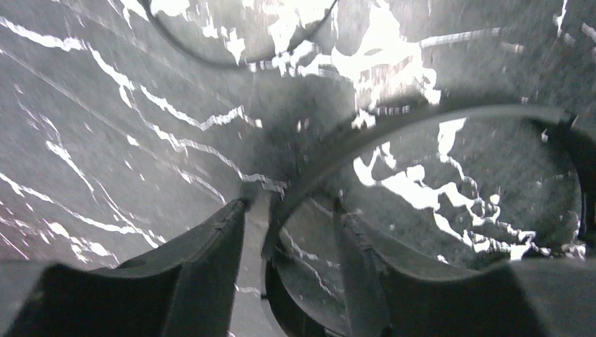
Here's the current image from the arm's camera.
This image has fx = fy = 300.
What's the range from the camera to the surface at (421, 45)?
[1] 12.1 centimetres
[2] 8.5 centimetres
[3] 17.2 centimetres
[1]
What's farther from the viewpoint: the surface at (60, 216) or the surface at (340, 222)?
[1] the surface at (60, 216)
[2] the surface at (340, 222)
[1]
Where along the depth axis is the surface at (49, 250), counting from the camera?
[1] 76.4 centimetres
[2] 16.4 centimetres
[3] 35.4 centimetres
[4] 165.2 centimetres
[2]
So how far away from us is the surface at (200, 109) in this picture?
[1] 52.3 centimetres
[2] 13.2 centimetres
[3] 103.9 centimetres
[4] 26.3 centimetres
[2]
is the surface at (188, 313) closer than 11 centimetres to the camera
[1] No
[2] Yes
[2]
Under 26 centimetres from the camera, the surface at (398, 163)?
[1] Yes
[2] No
[1]
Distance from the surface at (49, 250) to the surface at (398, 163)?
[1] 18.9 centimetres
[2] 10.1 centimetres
[1]
